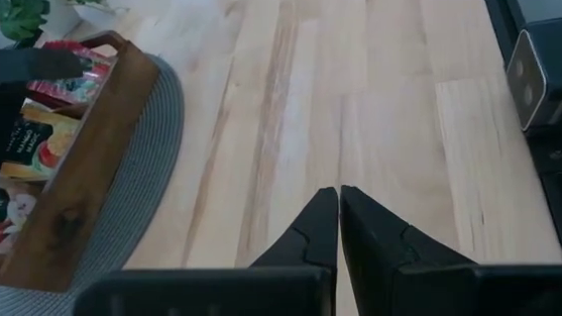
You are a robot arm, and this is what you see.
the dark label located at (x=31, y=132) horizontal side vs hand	left
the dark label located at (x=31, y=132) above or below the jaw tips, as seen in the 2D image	above
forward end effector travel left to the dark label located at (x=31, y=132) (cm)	19
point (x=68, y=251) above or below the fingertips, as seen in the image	below
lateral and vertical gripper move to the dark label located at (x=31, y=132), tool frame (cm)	left by 27 / down by 4
